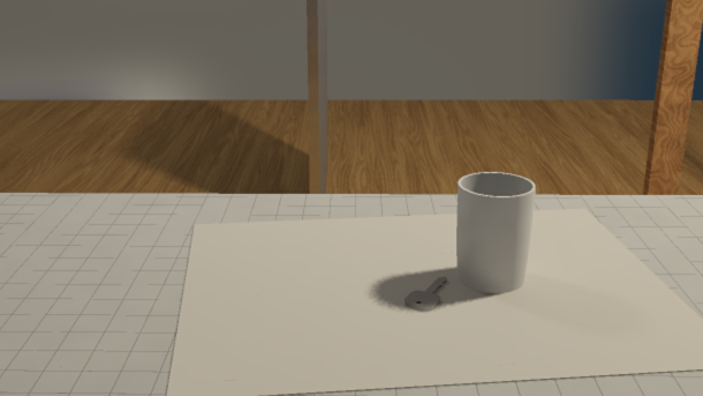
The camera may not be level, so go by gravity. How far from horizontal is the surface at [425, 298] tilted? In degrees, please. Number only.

0

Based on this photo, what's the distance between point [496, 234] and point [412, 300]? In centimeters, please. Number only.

7.9

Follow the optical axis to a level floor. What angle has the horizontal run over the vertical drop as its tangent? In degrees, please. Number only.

70

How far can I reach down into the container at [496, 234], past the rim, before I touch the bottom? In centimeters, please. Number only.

7.4

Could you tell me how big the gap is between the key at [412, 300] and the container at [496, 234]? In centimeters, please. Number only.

0.9

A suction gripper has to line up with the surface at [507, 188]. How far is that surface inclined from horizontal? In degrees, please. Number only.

90

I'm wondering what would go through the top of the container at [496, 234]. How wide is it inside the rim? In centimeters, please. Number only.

5.4

